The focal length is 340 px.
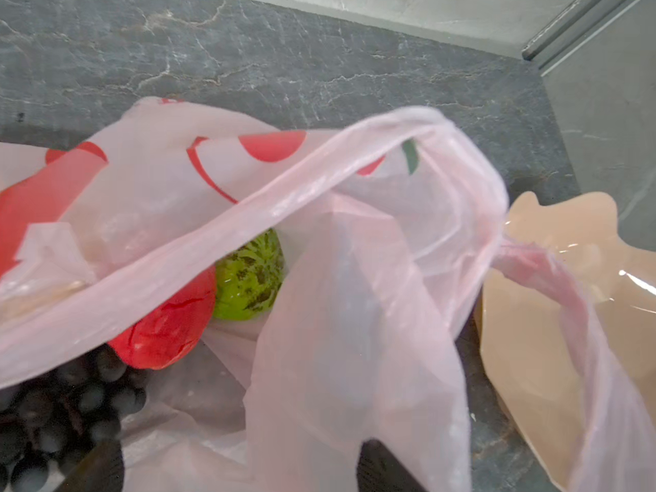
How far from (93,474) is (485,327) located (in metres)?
0.330

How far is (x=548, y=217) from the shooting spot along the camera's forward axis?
373mm

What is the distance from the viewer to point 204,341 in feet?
0.794

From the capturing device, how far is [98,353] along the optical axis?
167 mm

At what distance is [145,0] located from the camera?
0.311 metres

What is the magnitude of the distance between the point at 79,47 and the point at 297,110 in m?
0.207

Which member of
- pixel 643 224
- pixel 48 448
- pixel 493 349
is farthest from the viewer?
pixel 643 224

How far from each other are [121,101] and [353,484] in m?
0.307

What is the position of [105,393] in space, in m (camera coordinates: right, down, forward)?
(-0.129, 0.081, 0.173)

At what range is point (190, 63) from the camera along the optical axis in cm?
31.1

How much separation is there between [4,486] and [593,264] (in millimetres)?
497

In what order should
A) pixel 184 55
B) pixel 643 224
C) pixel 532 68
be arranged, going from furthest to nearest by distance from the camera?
1. pixel 532 68
2. pixel 643 224
3. pixel 184 55

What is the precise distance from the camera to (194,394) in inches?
8.95

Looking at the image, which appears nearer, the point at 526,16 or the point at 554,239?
the point at 554,239

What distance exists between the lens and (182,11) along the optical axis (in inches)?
12.83

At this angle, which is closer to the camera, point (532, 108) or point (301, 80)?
point (301, 80)

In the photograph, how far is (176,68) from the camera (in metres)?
0.303

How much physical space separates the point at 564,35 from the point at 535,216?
0.332m

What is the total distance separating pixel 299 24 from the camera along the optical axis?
1.273 ft

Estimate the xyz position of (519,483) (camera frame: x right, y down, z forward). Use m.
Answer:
(0.153, 0.186, 0.327)

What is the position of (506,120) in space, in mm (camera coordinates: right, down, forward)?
(205, -142, 488)

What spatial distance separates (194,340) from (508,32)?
0.579 metres
